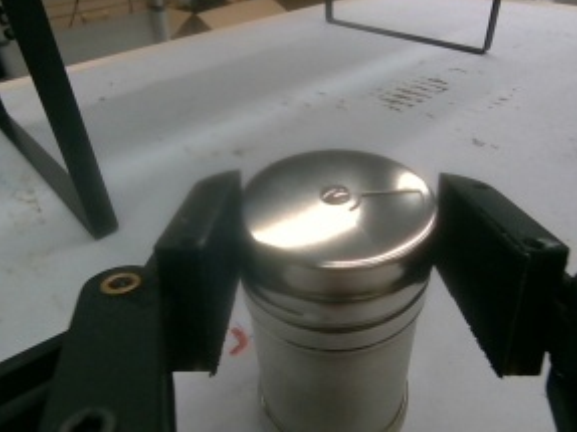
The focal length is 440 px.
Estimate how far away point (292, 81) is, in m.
0.358
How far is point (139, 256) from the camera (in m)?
0.191
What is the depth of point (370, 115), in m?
0.300
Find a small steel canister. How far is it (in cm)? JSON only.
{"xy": [340, 211], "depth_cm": 8.2}
